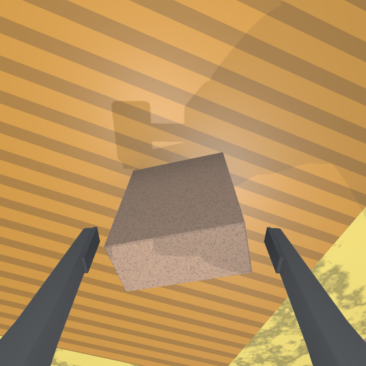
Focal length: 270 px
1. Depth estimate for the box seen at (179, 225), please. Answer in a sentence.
The box seen at (179, 225) lies at roughly 146 mm from the camera.
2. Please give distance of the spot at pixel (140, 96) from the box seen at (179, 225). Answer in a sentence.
Measured in 3D, the distance from the spot at pixel (140, 96) to the box seen at (179, 225) is 105 mm.
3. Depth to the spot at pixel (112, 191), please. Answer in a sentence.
The distance between the lens and the spot at pixel (112, 191) is 237 mm.
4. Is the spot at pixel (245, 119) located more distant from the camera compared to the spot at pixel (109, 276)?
no
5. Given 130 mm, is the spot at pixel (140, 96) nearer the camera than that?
no
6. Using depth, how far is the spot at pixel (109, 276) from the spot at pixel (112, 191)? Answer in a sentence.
Taking depth into account, the spot at pixel (109, 276) and the spot at pixel (112, 191) are 108 mm apart.
